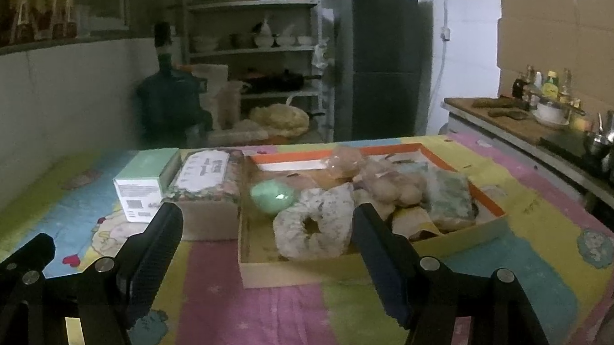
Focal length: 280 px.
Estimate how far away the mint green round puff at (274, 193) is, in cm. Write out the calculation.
Physical size ≈ 4.5 cm
Edge pixels: (255, 205), (289, 185)
Size in pixels = √((289 - 255)² + (205 - 185)²) = 39 px
Depth = focal length · physical size / size in pixels = 280 · 4.5 / 39 = 32.3 cm
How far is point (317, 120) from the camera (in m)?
2.324
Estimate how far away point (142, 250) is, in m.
0.079
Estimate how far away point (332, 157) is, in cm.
38.9
